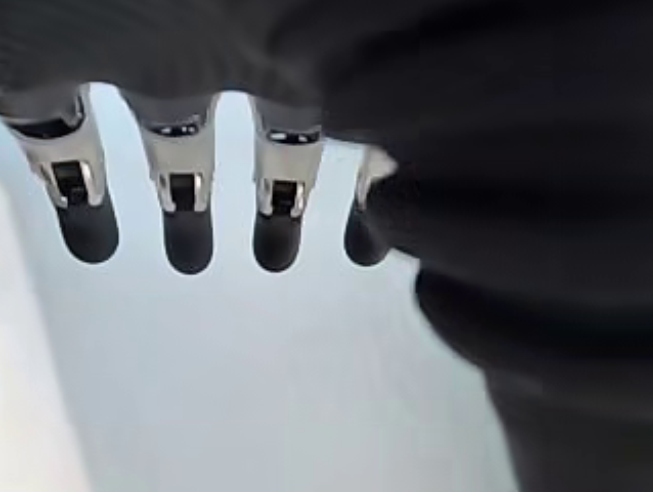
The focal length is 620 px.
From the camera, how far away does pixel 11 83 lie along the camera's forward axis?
0.095 metres

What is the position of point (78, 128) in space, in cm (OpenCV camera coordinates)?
(-5.1, -2.4, 12.9)

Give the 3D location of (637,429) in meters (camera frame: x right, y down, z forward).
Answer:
(0.039, 0.023, 0.077)

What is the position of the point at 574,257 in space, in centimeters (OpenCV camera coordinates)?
(2.6, 0.1, 6.7)

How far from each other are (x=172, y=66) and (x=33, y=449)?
52.7 centimetres

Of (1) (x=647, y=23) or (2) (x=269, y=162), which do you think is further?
(2) (x=269, y=162)

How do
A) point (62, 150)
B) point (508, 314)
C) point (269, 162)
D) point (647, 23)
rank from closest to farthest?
point (647, 23) < point (508, 314) < point (62, 150) < point (269, 162)

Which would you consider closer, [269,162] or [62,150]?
[62,150]

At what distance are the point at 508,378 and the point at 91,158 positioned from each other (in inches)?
3.98

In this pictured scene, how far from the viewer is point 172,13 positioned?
0.254 feet

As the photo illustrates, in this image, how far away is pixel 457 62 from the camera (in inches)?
2.49

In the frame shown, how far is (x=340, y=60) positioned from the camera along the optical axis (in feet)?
0.238

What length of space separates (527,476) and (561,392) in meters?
0.032

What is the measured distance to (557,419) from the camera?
3.34 inches

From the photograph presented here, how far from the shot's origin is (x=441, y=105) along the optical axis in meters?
0.067

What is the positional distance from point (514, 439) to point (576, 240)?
0.140ft

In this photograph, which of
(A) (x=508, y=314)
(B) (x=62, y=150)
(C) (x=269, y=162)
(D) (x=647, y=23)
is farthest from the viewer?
(C) (x=269, y=162)

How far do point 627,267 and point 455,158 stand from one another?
2.1 centimetres

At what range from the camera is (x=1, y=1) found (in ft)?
0.255

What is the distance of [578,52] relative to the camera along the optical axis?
59mm

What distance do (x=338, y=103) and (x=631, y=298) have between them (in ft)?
0.128

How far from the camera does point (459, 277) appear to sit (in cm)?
7.8
